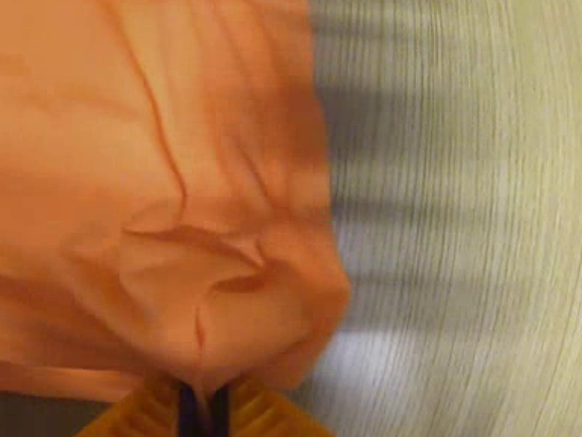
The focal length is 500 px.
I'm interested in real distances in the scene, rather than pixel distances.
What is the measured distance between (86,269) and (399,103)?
0.151m

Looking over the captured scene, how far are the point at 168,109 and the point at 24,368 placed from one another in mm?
134

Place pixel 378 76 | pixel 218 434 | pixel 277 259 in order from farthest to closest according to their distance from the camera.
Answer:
pixel 378 76, pixel 277 259, pixel 218 434

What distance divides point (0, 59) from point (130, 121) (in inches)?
3.31

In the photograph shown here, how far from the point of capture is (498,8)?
0.681 ft

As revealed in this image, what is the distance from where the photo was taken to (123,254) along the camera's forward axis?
6.82 inches

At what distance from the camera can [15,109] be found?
0.624ft

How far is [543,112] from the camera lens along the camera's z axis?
201 mm

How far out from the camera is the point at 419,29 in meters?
0.206

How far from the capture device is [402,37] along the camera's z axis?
20.6 centimetres

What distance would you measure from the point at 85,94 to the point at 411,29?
154 millimetres

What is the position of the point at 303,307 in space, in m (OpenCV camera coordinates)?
(0.005, 0.036, 0.169)

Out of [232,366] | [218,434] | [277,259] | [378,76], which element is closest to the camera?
[218,434]

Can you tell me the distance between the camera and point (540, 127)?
0.655 ft

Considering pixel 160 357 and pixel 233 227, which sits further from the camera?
pixel 233 227

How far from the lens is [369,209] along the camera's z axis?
0.197 metres

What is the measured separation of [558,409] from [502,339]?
56 millimetres

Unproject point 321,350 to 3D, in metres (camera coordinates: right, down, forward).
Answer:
(0.013, 0.056, 0.176)

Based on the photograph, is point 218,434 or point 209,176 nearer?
point 218,434

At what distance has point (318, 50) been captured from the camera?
8.06 inches

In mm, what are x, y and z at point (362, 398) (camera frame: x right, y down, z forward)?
(32, 84, 188)

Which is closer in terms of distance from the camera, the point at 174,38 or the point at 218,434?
the point at 218,434

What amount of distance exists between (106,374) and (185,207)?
3.12 inches
